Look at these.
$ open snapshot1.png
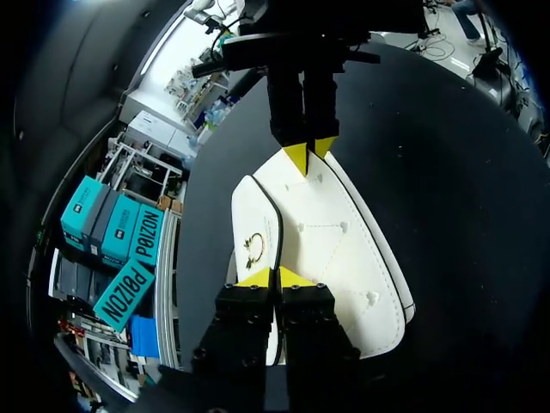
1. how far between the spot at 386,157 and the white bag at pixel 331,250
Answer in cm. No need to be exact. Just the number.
11
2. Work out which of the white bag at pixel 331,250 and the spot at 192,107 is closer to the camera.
white bag at pixel 331,250
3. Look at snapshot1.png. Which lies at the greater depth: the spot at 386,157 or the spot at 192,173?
spot at 192,173
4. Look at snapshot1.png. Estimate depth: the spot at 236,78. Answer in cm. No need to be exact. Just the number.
90
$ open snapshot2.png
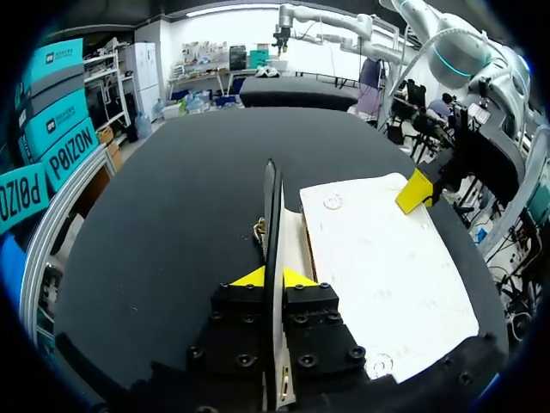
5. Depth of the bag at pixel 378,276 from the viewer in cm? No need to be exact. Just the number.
11
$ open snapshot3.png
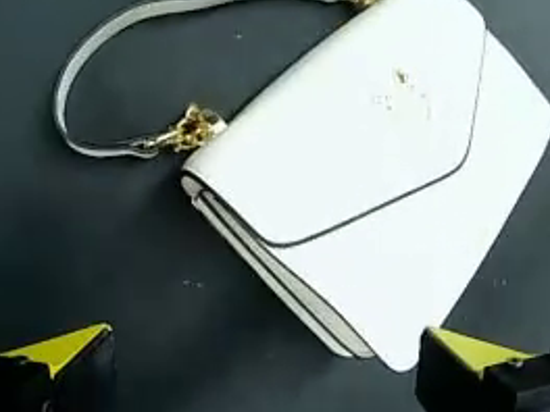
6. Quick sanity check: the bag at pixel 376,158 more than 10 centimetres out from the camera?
Yes.
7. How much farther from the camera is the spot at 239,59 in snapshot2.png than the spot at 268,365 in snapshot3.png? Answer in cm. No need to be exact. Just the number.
300
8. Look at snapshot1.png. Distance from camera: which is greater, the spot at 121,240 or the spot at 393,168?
spot at 121,240
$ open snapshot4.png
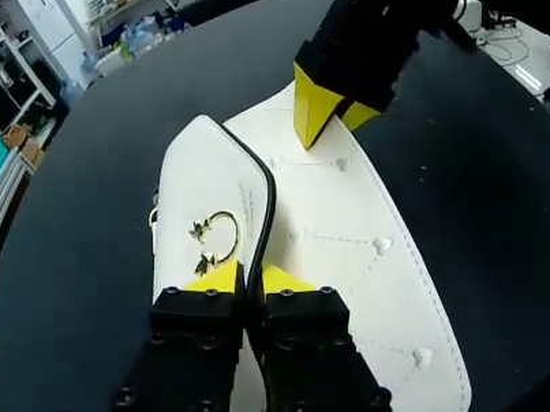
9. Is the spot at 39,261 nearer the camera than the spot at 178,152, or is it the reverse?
spot at 178,152
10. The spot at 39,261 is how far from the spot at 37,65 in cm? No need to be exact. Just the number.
415
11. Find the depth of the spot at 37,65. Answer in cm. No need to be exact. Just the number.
255
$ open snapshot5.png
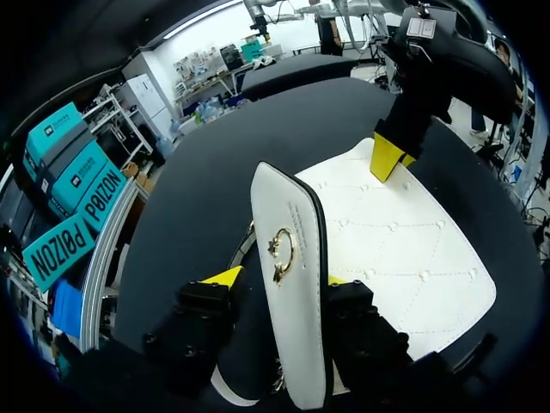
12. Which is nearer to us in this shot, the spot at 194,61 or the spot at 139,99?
spot at 139,99
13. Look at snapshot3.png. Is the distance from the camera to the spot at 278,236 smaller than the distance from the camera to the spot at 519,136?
Yes.
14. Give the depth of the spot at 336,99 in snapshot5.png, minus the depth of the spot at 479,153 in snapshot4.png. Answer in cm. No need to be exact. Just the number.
22
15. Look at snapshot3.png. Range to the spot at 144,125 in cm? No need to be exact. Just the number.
23
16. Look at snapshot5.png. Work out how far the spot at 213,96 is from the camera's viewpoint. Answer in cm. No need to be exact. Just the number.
382
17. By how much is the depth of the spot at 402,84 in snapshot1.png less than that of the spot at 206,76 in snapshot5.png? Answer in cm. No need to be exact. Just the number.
346
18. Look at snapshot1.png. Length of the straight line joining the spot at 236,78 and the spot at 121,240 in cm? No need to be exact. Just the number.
112
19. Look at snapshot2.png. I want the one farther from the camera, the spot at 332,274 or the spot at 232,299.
spot at 332,274
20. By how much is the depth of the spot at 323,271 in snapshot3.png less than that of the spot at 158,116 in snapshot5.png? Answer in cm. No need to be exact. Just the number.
306
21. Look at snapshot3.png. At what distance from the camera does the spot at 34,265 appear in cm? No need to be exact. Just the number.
20
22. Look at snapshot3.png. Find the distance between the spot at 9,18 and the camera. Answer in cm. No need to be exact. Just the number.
21
